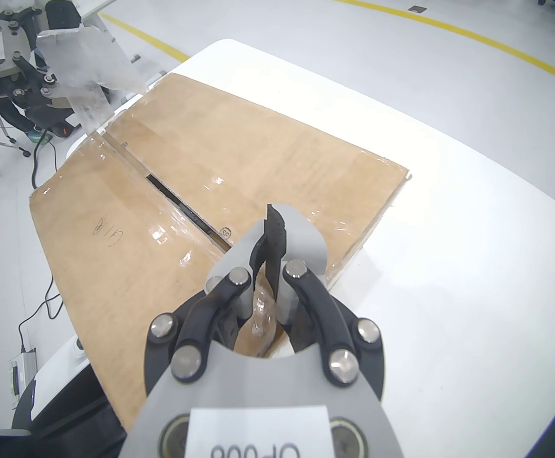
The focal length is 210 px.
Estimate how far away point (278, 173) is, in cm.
15.7
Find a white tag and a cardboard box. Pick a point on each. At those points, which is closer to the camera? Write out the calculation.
White tag: pixel (288, 431), depth ≈ 4.6 cm
Cardboard box: pixel (126, 256), depth ≈ 16.0 cm
Depths: 4.6 < 16.0
Closer: white tag
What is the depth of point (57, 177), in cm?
22.7
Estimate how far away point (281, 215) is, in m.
0.107
